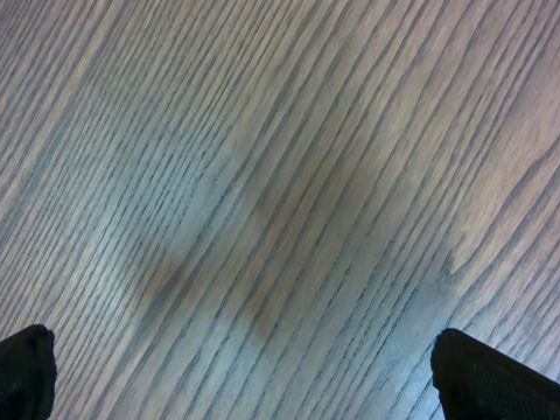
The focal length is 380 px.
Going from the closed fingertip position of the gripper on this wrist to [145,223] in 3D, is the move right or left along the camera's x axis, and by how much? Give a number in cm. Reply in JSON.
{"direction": "left", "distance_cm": 6.0}

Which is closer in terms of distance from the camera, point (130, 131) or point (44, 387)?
point (44, 387)

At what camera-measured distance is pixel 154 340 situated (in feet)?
0.606

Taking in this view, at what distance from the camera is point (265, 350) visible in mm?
190

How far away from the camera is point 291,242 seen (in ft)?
0.622

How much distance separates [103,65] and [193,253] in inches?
4.06

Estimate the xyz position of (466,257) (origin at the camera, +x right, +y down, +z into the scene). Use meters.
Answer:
(0.093, 0.024, 0.198)

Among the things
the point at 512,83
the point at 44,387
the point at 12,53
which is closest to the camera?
the point at 44,387

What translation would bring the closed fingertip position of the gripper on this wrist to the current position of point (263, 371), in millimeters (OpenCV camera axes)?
(-1, 47, 95)

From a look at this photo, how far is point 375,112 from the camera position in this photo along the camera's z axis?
19.2 cm

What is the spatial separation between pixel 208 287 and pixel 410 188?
112 millimetres

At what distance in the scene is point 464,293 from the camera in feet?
0.649

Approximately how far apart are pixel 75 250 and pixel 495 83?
0.226m

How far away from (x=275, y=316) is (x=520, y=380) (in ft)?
0.425

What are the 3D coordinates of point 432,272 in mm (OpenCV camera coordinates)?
(76, 31, 196)

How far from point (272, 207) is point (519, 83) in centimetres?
13.9

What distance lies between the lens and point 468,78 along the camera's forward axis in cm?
19.6

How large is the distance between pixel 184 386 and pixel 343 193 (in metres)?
0.125

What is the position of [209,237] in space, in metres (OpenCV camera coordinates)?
(-0.035, 0.014, 0.186)

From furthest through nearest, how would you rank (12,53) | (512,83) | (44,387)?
(512,83)
(12,53)
(44,387)

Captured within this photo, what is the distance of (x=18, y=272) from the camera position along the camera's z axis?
17.8 centimetres

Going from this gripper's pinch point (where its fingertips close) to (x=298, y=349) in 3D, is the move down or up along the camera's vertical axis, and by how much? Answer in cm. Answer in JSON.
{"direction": "down", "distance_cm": 3.5}

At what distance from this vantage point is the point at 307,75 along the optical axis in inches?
7.44

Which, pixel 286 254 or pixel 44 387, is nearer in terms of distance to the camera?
pixel 44 387

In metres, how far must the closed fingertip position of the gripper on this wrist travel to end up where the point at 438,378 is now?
0.047

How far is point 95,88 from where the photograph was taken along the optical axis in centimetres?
18.0

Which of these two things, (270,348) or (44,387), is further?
(270,348)
